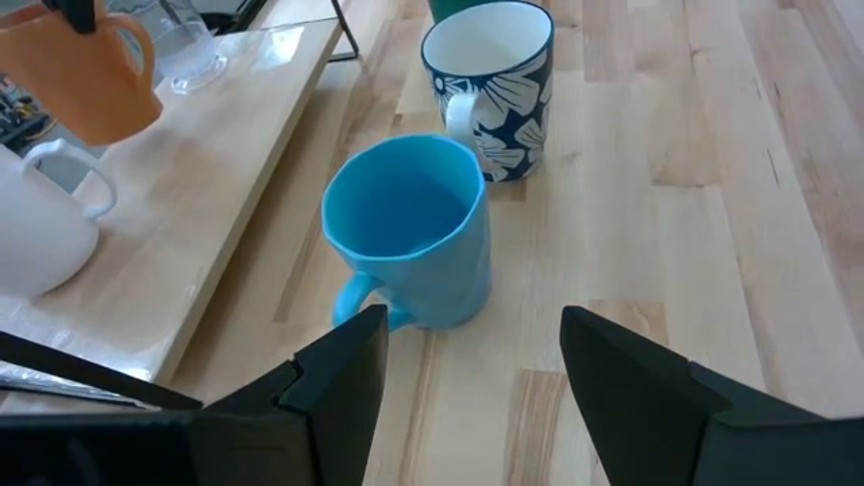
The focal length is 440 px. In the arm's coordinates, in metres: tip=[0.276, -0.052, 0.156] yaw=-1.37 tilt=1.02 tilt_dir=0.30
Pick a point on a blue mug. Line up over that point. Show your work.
Blue mug: at (488, 46)
Going straight down, the gripper lands at: (504, 463)
Error right in the image ≈ 0.017 m, ignoring height (the point only appears left of the landing spot because of the viewpoint)
Error up in the image ≈ 0.249 m
Image right, in the arm's axes = (cos(yaw), sin(yaw)) = (cos(-1.37), sin(-1.37)) = (0.199, -0.980)
Image up, in the arm's axes = (-sin(yaw), cos(yaw)) = (0.980, 0.199)
Move = error right × image right + error up × image up = 0.017 × (0.199, -0.980) + 0.249 × (0.980, 0.199) = (0.247, 0.033) m
New position = tip + move = (0.276, -0.052) + (0.247, 0.033) = (0.523, -0.019) m
Length of the move = √(0.247² + 0.033²) = 0.249 m
Already lined up (within 0.02 m)? 0.249 ≥ 0.02, so no
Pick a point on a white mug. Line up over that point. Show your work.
White mug: at (49, 230)
Going straight down, the gripper lands at: (504, 463)
Error right in the image ≈ -0.294 m
Error up in the image ≈ 0.141 m
Image right, in the arm's axes = (cos(yaw), sin(yaw)) = (cos(-1.37), sin(-1.37)) = (0.199, -0.980)
Image up, in the arm's axes = (-sin(yaw), cos(yaw)) = (0.980, 0.199)
Move = error right × image right + error up × image up = -0.294 × (0.199, -0.980) + 0.141 × (0.980, 0.199) = (0.080, 0.316) m
New position = tip + move = (0.276, -0.052) + (0.080, 0.316) = (0.356, 0.264) m
Length of the move = √(0.080² + 0.316²) = 0.326 m
Already lined up (within 0.02 m)? 0.326 ≥ 0.02, so no
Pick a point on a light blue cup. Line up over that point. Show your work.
Light blue cup: at (402, 204)
Going straight down, the gripper lands at: (504, 463)
Error right in the image ≈ -0.049 m
Error up in the image ≈ 0.146 m
Image right, in the arm's axes = (cos(yaw), sin(yaw)) = (cos(-1.37), sin(-1.37)) = (0.199, -0.980)
Image up, in the arm's axes = (-sin(yaw), cos(yaw)) = (0.980, 0.199)
Move = error right × image right + error up × image up = -0.049 × (0.199, -0.980) + 0.146 × (0.980, 0.199) = (0.133, 0.077) m
New position = tip + move = (0.276, -0.052) + (0.133, 0.077) = (0.409, 0.025) m
Length of the move = √(0.133² + 0.077²) = 0.154 m
Already lined up (within 0.02 m)? 0.154 ≥ 0.02, so no
